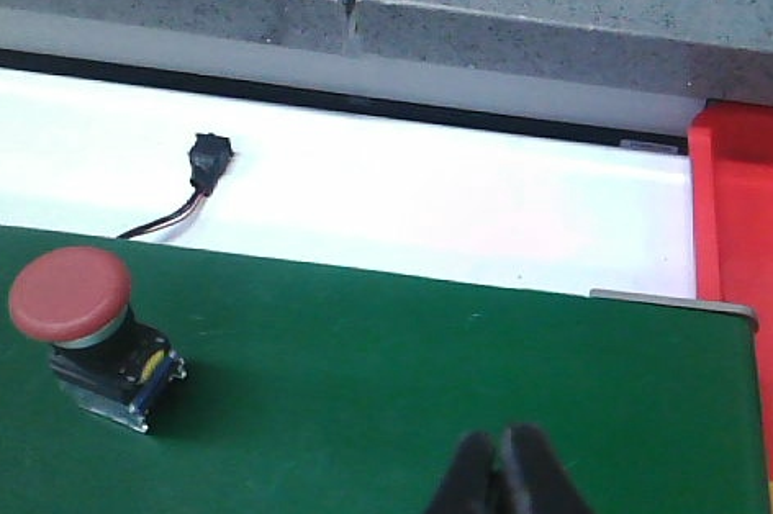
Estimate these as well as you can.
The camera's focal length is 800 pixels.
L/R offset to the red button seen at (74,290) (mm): left: 146
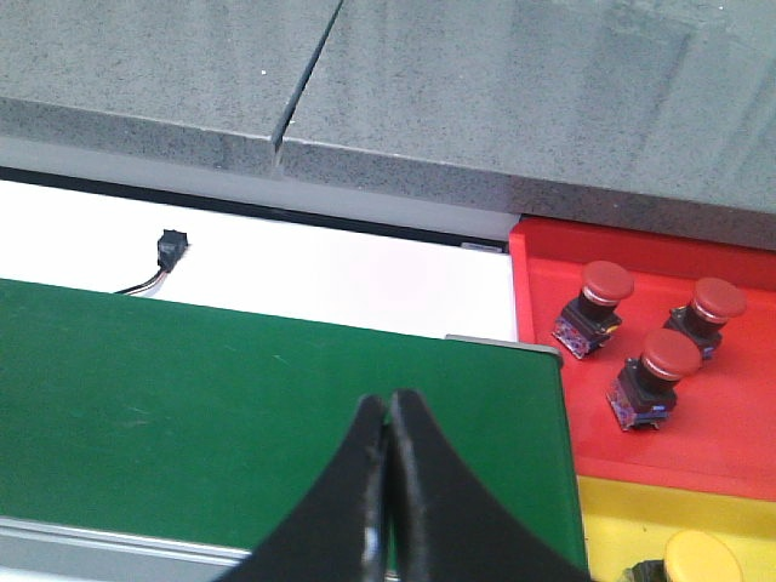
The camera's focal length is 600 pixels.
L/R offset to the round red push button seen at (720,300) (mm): right: 237
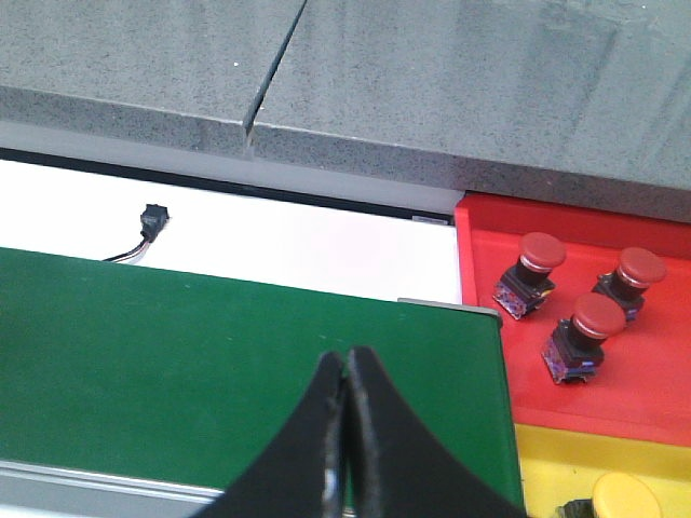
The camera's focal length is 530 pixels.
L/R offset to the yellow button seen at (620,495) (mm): right: 150
